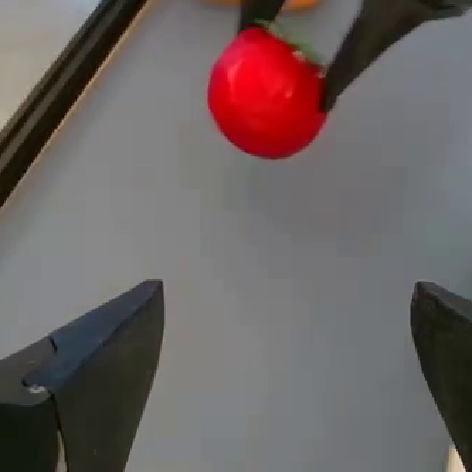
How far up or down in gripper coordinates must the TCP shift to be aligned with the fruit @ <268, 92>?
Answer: up: 38 mm
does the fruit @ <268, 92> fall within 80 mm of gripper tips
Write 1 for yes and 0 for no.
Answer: 0
